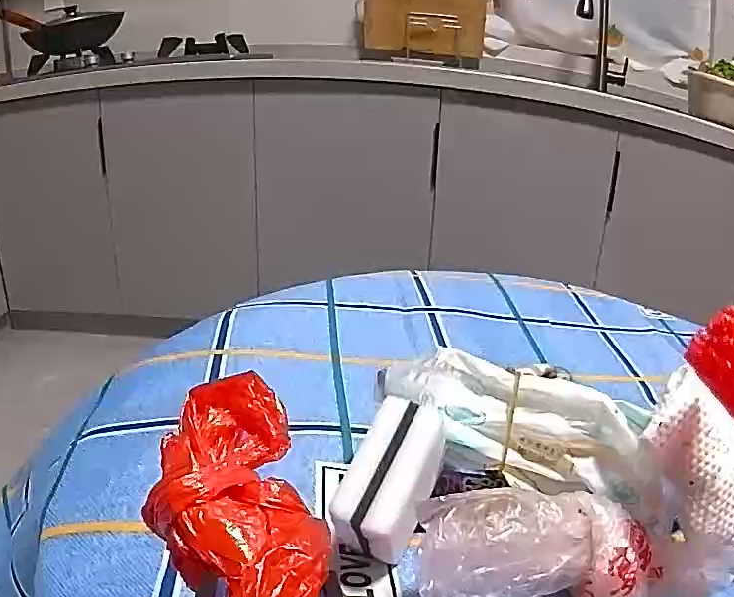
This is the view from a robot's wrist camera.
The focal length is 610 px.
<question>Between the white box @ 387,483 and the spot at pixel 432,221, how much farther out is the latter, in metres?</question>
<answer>1.3 metres.</answer>
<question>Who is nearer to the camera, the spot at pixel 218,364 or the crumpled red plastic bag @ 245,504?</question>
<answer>The crumpled red plastic bag @ 245,504.</answer>
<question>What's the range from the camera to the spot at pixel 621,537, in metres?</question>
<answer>0.2 metres.</answer>
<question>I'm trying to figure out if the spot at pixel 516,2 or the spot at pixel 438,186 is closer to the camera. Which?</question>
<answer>The spot at pixel 438,186.</answer>
